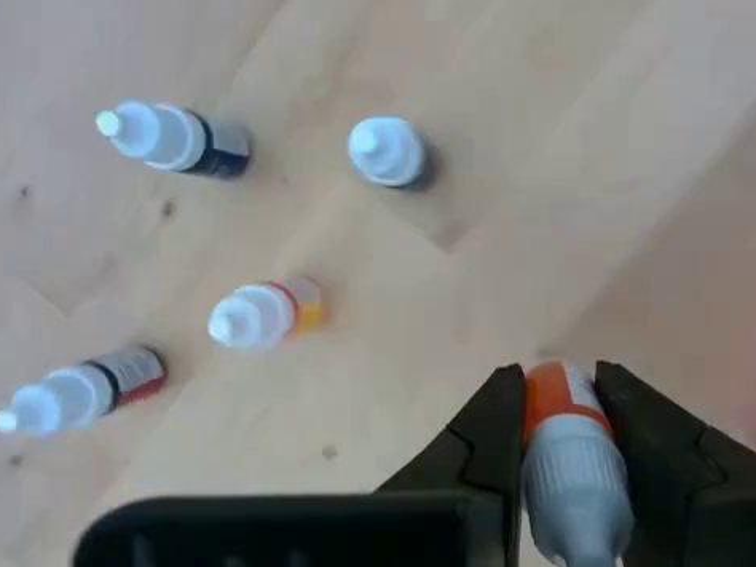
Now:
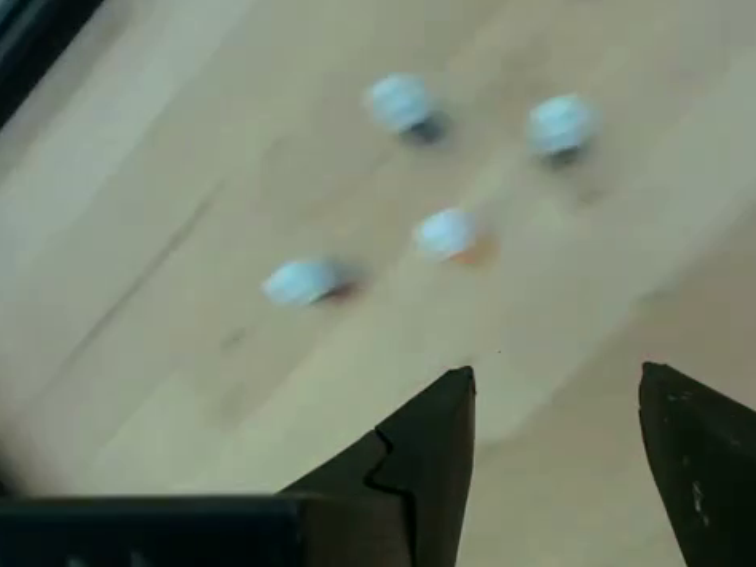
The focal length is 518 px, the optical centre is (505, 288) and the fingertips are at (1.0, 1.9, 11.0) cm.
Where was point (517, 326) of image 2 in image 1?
[391, 402]
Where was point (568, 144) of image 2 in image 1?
[409, 176]
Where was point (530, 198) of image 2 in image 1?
[374, 232]
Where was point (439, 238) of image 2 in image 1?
[258, 312]
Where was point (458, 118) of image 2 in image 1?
[262, 138]
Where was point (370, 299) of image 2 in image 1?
[183, 397]
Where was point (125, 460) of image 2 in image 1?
out of view
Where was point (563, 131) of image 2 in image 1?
[399, 158]
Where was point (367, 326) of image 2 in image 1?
[193, 425]
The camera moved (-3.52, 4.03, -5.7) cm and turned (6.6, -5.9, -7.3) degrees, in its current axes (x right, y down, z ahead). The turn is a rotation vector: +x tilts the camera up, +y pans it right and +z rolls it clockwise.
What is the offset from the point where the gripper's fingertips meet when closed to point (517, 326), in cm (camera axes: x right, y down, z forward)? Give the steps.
In image 1: (391, 402)
Lens distortion: small
Corrected for the turn = (391, 402) rotated by (-6.6, 5.9, 7.3) degrees = (426, 451)
Parallax in y = 451 - 326 = 125 px
Pixels from centre = 451 - 288 = 163 px
Depth = (focal length * move down - pixels from centre * move ahead) / parallax = (518 * 4.03 - 163 * (-5.7)) / 125 = (2087.54 - (-929.1)) / 125 = 3016.64 / 125 = 24.1 cm
Right of the camera = (x - centre x) * depth / focal length = (517 - 505) * 24.1 / 518 = 0.6 cm
Down from the camera = (y - centre y) * depth / focal length = (326 - 288) * 24.1 / 518 = 1.8 cm
Offset = (right, down, depth) - fingertips = (0.6, 1.8, 24.1) - (1.0, 1.9, 11.0) = (-0.4, -0.1, 13.1) cm
Between the fingers? no
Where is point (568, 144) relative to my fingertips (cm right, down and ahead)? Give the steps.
In image 1: (409, 176)
Lens distortion: small
Corrected for the turn = (409, 176) rotated by (-6.6, 5.9, 7.3) degrees = (475, 231)
Parallax in x = 475 - 568 = -93 px
Pixels from centre = 475 - 505 = -30 px
Depth = (focal length * move right - pixels from centre * move ahead) / parallax = (518 * (-3.52) - (-30) * (-5.7)) / (-93) = (-1823.36 - 171) / (-93) = -1994.36 / (-93) = 21.4 cm
Right of the camera = (x - centre x) * depth / focal length = (568 - 505) * 21.4 / 518 = 2.6 cm
Down from the camera = (y - centre y) * depth / focal length = (144 - 288) * 21.4 / 518 = -5.9 cm
Offset = (right, down, depth) - fingertips = (2.6, -5.9, 21.4) - (1.0, 1.9, 11.0) = (1.6, -7.8, 10.4) cm
Between the fingers? no
